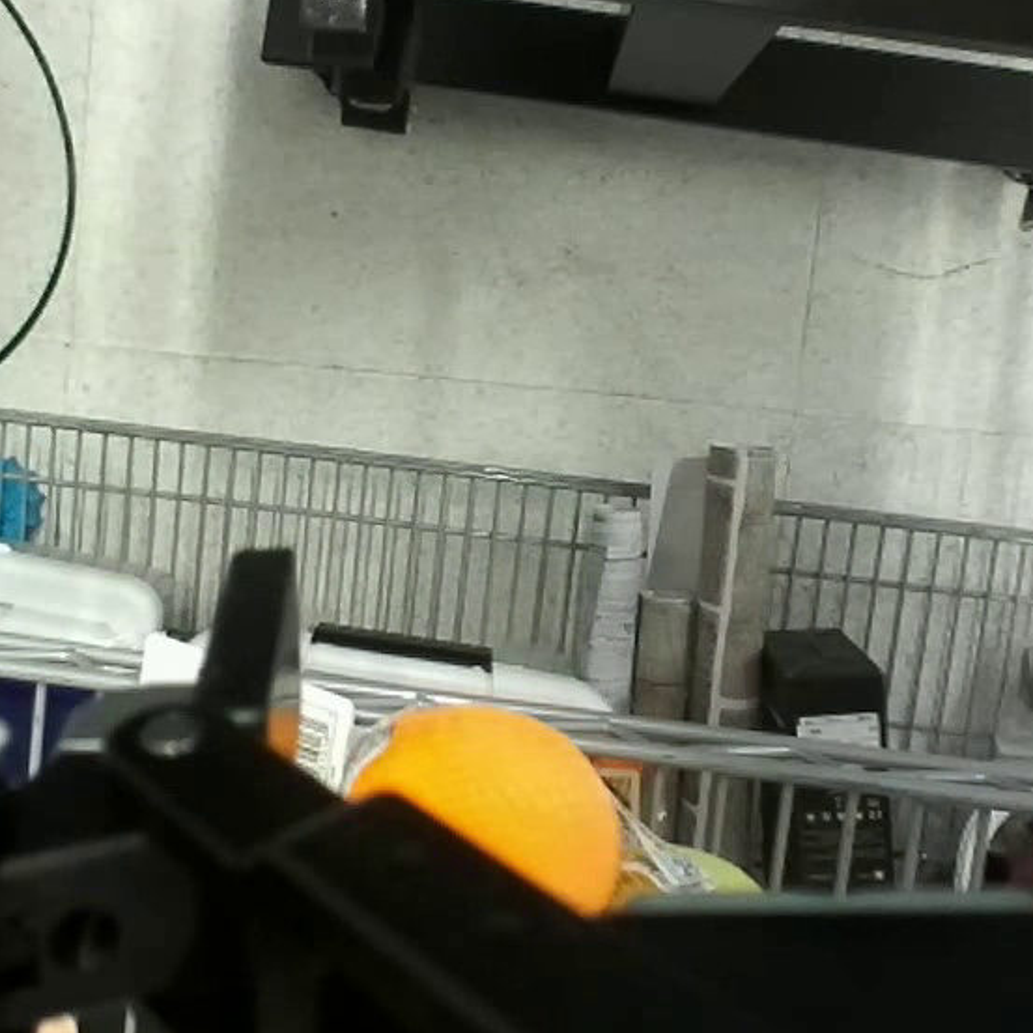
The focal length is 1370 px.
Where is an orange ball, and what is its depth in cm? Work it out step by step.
Location: (479, 764)
Endpoints: (388, 732), (621, 847)
Apparent size = √((621 - 388)² + (847 - 732)²) = 260 px
Actual size ≈ 7.2 cm
Depth = focal length × actual size / apparent size = 1370 × 7.2 / 260 = 37.9 cm
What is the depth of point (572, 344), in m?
1.136
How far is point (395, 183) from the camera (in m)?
1.139
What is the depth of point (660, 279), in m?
1.120
